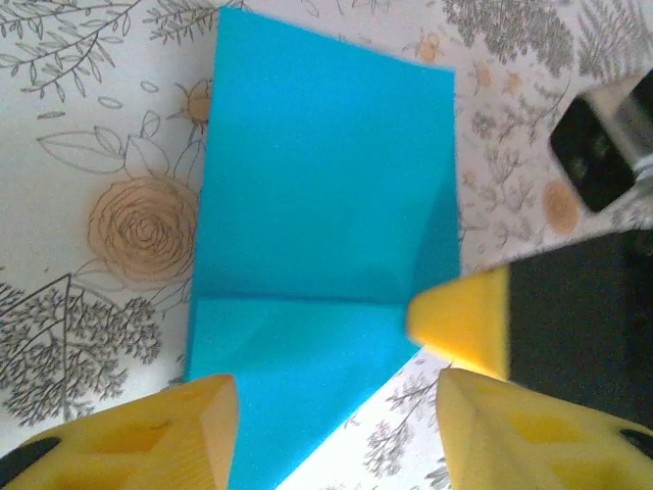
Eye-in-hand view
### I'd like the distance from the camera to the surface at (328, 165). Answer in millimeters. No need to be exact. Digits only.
159

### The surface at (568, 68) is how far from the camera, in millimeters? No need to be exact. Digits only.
303

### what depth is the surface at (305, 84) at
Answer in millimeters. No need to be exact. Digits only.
163

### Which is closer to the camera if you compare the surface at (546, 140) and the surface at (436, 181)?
surface at (436, 181)

